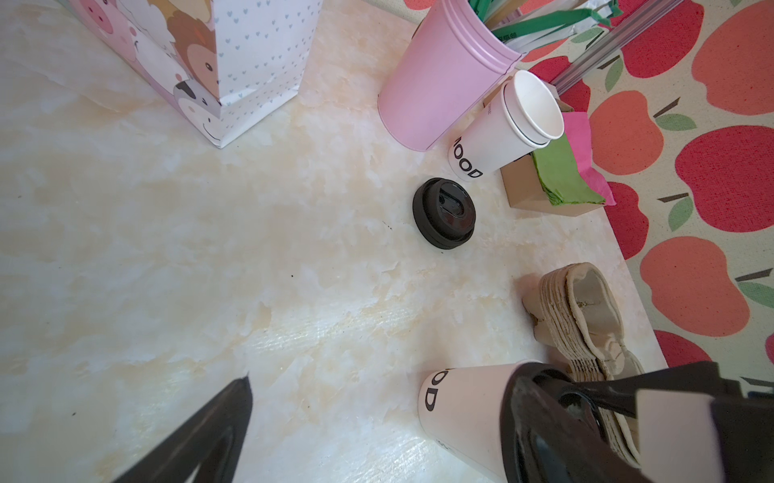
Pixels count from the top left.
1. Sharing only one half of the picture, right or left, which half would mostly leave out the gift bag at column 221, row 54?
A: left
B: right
B
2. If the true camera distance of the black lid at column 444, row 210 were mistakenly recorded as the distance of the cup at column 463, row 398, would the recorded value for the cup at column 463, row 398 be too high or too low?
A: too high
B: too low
A
